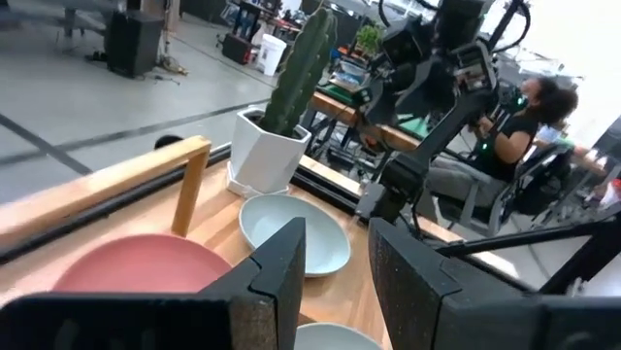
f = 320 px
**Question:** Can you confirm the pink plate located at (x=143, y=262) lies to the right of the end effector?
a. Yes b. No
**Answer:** b. No

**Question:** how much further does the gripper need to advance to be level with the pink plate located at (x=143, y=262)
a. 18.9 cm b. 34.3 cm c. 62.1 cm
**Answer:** a. 18.9 cm

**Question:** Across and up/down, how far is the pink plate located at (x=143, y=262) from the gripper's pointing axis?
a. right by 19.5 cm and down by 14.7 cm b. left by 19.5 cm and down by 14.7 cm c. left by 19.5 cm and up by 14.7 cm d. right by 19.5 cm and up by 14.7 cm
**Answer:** b. left by 19.5 cm and down by 14.7 cm

